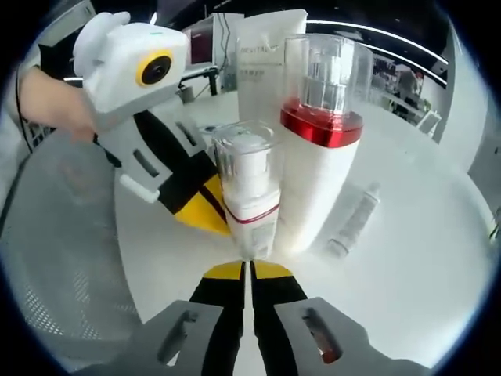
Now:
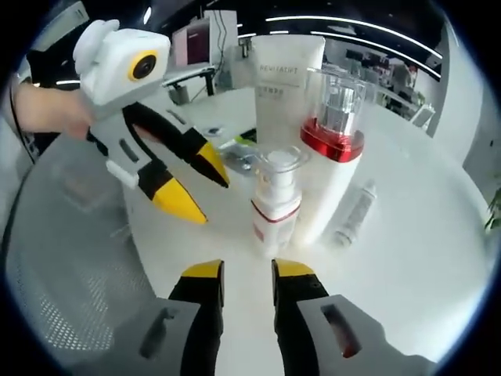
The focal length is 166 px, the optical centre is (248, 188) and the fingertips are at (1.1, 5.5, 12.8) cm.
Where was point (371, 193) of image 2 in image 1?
[374, 196]
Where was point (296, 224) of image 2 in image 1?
[278, 227]
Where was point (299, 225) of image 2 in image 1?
[284, 229]
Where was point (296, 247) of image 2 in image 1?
[283, 256]
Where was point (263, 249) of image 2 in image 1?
[237, 255]
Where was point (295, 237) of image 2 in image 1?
[280, 244]
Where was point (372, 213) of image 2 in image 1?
[373, 219]
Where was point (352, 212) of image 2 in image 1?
[351, 218]
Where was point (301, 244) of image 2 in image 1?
[289, 253]
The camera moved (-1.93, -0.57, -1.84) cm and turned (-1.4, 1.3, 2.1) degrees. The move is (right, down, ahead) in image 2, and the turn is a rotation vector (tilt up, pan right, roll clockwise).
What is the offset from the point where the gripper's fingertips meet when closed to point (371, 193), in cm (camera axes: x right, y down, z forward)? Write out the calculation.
Match in image 1: (374, 196)
Lens distortion: too large to triangulate
Depth by eye ≈ 18.8 cm
Right of the camera ≈ 17.5 cm
Down from the camera ≈ 0.7 cm
Offset = (right, down, depth) − fingertips = (17.5, 0.7, 18.8) − (1.1, 5.5, 12.8) = (16.4, -4.8, 6.0) cm
Between the fingers? no
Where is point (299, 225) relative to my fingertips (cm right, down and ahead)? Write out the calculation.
Match in image 1: (284, 229)
Lens distortion: small
With the camera's turn undone = (284, 229) rotated by (1.4, -1.3, -2.1) degrees = (281, 223)
Disparity in x = 281 − 299 = -18 px
Pixels from centre = 281 − 248 = 33 px
Depth = (focal length × move right − pixels from centre × move ahead) ÷ disparity = (166 × (-1.93) − 33 × (-1.84)) ÷ (-18) = (-320.38 − (-60.72)) ÷ (-18) = -259.66 ÷ (-18) = 14.4 cm
Right of the camera ≈ 4.7 cm
Down from the camera ≈ 3.4 cm
Offset = (right, down, depth) − fingertips = (4.7, 3.4, 14.4) − (1.1, 5.5, 12.8) = (3.6, -2.1, 1.6) cm
Between the fingers? no
